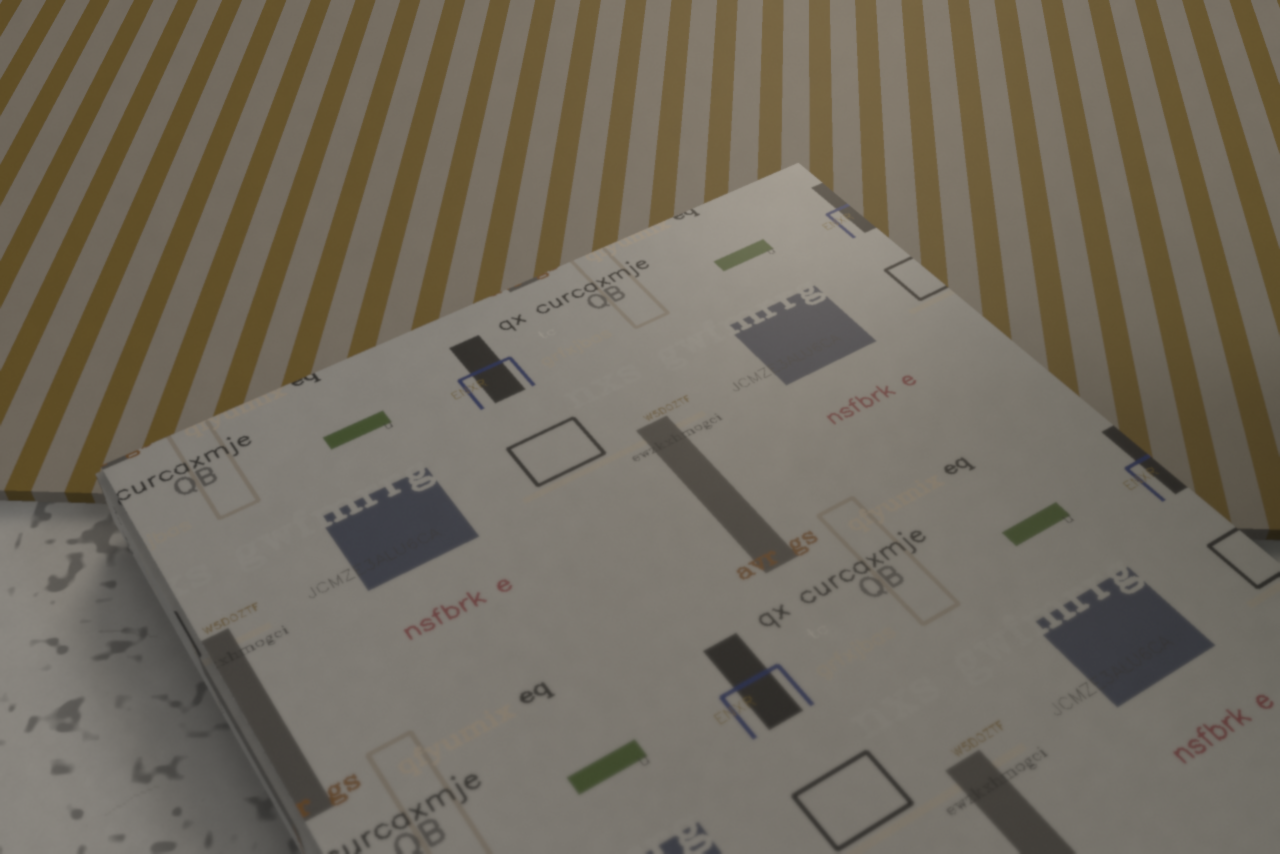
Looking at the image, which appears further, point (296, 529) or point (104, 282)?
point (104, 282)

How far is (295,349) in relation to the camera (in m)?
0.257

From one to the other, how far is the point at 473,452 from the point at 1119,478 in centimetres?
8.6

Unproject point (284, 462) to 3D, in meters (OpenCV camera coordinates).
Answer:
(-0.048, 0.005, 0.226)

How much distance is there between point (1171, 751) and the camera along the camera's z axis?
190 millimetres

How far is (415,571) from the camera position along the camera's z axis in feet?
0.695

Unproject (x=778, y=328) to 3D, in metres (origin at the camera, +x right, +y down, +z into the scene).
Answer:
(0.020, -0.014, 0.241)

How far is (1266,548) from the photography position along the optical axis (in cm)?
22.7

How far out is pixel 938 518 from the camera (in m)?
0.215

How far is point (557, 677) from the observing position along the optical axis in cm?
20.0

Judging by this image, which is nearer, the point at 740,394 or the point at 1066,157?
the point at 740,394

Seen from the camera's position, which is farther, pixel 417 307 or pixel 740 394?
pixel 417 307

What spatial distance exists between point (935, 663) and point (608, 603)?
0.133 ft

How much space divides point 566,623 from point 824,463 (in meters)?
0.042

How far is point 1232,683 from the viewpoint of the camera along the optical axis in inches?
7.73

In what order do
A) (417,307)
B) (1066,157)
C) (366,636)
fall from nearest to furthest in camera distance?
1. (366,636)
2. (417,307)
3. (1066,157)

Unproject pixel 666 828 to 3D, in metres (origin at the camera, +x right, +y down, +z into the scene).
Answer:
(0.003, 0.044, 0.185)

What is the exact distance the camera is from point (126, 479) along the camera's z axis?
0.737 ft

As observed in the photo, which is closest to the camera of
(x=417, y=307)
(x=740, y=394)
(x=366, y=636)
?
(x=366, y=636)

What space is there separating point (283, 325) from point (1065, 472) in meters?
0.121

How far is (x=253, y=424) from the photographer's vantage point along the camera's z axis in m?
0.231

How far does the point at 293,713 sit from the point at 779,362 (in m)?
0.084

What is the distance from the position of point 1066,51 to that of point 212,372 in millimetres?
164
